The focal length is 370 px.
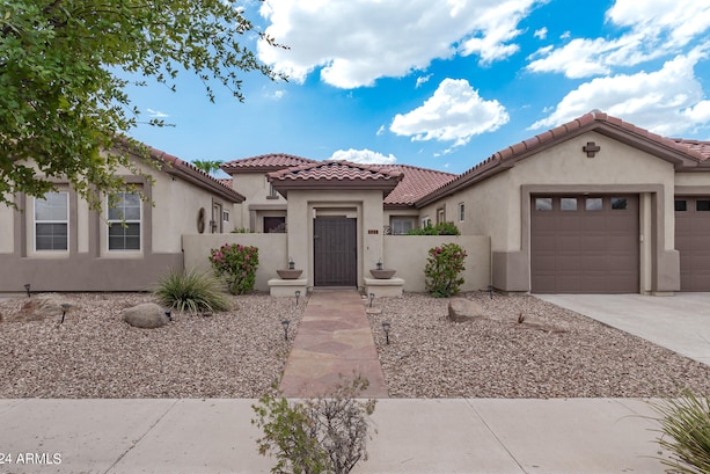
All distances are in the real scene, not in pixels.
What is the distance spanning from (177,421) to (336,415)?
195 cm

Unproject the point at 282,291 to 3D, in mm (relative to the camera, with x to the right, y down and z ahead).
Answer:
(-2048, 1520, 10359)

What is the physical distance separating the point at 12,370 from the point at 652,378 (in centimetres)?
804

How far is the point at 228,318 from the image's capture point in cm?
766

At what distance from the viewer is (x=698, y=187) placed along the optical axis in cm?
1081

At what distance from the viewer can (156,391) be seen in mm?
4229

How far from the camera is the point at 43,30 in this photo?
2.41 meters

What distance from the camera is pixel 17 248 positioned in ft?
34.5

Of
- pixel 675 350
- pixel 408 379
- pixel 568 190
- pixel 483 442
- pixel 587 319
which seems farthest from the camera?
pixel 568 190

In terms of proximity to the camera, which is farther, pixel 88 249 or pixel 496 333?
pixel 88 249

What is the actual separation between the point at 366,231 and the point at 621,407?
7.92m

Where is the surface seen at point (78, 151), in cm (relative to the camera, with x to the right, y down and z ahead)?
(-228, -70, 301)

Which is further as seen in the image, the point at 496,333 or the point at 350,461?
the point at 496,333

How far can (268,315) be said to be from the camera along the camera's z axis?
7.95 m

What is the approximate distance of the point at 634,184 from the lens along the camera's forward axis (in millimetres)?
10421

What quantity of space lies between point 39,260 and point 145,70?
949 centimetres

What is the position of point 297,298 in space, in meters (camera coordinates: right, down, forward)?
(-1.42, 1.50, 9.08)

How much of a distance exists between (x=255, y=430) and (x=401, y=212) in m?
17.1

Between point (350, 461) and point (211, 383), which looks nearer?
point (350, 461)

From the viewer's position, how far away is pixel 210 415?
3637 mm

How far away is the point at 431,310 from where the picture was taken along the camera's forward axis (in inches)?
341

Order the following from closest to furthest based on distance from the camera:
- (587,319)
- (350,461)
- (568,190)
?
(350,461)
(587,319)
(568,190)

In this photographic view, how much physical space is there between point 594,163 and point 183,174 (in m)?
11.8
